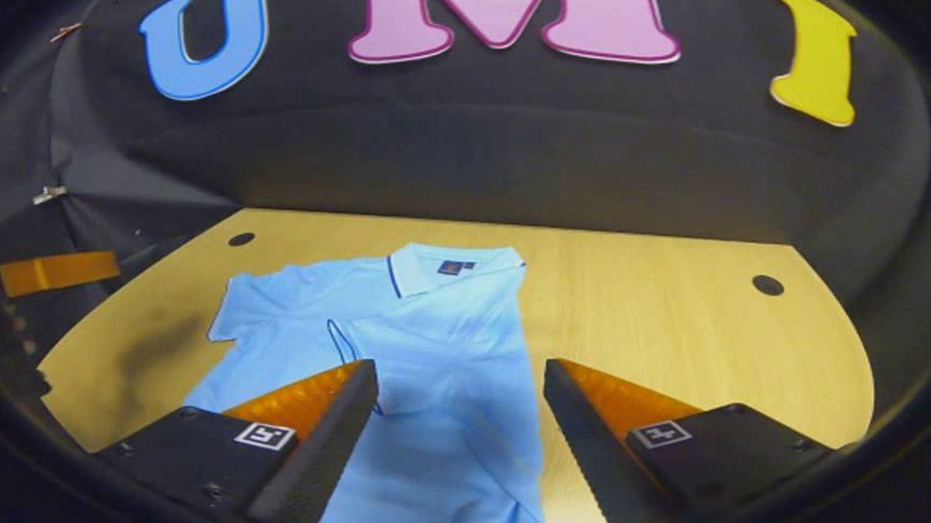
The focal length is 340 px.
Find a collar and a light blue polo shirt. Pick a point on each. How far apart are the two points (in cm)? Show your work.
Collar: pixel (415, 263), depth ~ 47.9 cm
Light blue polo shirt: pixel (410, 310), depth ~ 39.0 cm
Offset across the image ~ 5.3 cm
Depth offset = 47.9 - 39.0 = 8.9 cm
Straight-line distance = sqrt(offset across the image**2 + depth offset**2) = sqrt(5.3**2 + 8.9**2) = 10.4 cm
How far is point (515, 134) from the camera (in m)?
0.423
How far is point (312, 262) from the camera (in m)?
0.500
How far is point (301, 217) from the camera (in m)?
0.628
